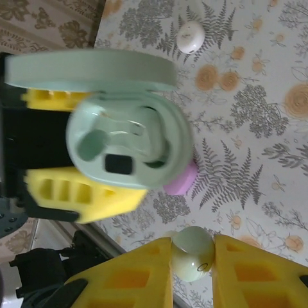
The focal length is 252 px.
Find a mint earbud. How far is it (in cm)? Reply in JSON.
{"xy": [192, 252], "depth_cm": 8.2}
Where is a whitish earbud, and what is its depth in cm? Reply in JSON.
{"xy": [191, 37], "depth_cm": 37.8}
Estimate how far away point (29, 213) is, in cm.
13.3
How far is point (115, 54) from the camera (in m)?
0.08
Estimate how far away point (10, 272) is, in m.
0.35
